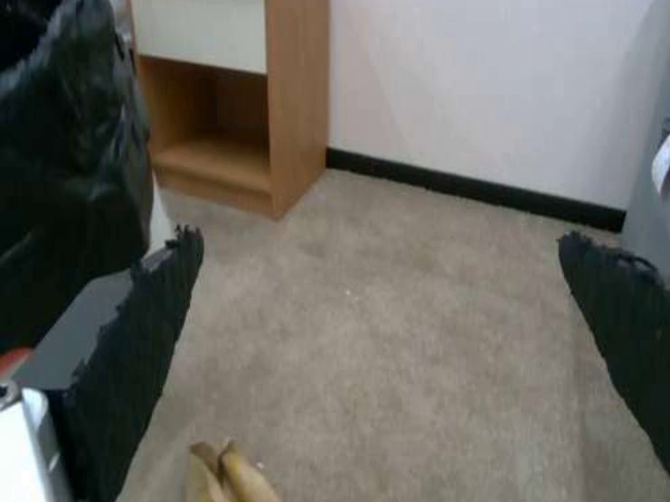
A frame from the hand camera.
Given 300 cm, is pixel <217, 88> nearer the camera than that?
yes
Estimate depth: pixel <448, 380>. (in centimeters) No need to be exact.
Around 74 cm.
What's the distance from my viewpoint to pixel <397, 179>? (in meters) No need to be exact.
The depth is 1.30 m.
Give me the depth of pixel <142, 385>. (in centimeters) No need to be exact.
9 cm, roughly.
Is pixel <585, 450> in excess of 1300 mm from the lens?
no
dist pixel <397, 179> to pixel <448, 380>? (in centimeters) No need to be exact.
Approximately 65 cm.
